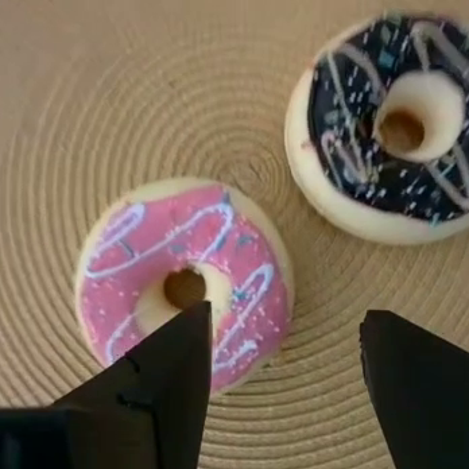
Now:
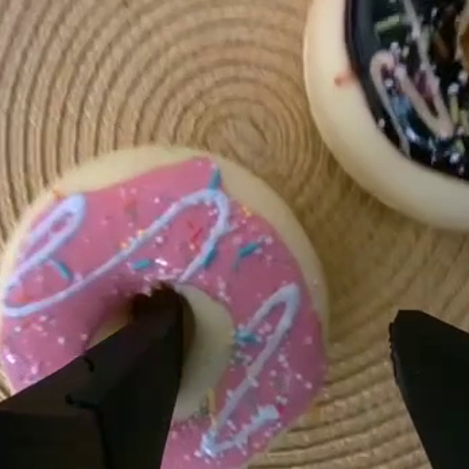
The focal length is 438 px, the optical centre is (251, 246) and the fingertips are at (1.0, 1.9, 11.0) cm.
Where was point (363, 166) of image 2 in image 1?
[316, 197]
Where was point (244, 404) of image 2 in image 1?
[235, 339]
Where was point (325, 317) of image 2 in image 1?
[290, 288]
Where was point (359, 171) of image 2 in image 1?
[314, 200]
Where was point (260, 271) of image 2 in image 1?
[250, 254]
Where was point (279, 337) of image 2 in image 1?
[259, 296]
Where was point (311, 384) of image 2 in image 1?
[279, 329]
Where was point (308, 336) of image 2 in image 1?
[278, 297]
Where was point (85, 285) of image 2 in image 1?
[140, 259]
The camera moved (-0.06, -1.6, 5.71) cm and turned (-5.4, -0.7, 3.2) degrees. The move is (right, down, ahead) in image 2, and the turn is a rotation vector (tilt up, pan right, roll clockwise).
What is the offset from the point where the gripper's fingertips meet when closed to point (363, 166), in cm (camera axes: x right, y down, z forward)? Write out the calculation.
Same point in image 1: (316, 197)
Lens distortion: small
Without the rotation = (316, 197) rotated by (5.4, 0.7, -3.2) degrees = (318, 151)
Disparity in x = 318 - 363 = -45 px
Pixels from centre = 318 - 251 = 67 px
Depth = (focal length * move right - pixels from centre * move ahead) / disparity = (438 * (-0.06) - 67 * 5.71) / (-45) = (-26.28 - 382.57) / (-45) = -408.85 / (-45) = 9.1 cm
Right of the camera = (x - centre x) * depth / focal length = (363 - 251) * 9.1 / 438 = 2.3 cm
Down from the camera = (y - centre y) * depth / focal length = (166 - 246) * 9.1 / 438 = -1.7 cm
Offset = (right, down, depth) - fingertips = (2.3, -1.7, 9.1) - (1.0, 1.9, 11.0) = (1.3, -3.6, -1.9) cm
If I closed now, would that point be between the fingertips? no
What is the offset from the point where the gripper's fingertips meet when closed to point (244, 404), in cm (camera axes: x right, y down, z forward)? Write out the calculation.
Same point in image 1: (235, 339)
Lens distortion: small
Without the rotation = (235, 339) rotated by (5.4, 0.7, -3.2) degrees = (245, 297)
Disparity in y = 297 - 404 = -107 px
Pixels from centre = 297 - 246 = 51 px
Depth = (focal length * move down - pixels from centre * move ahead) / disparity = (438 * (-1.6) - 51 * 5.71) / (-107) = (-700.8 - 291.21) / (-107) = -992.01 / (-107) = 9.3 cm
Right of the camera = (x - centre x) * depth / focal length = (244 - 251) * 9.3 / 438 = -0.1 cm
Down from the camera = (y - centre y) * depth / focal length = (404 - 246) * 9.3 / 438 = 3.4 cm
Offset = (right, down, depth) - fingertips = (-0.1, 3.4, 9.3) - (1.0, 1.9, 11.0) = (-1.1, 1.5, -1.7) cm
If I closed now, would that point be between the fingertips? yes
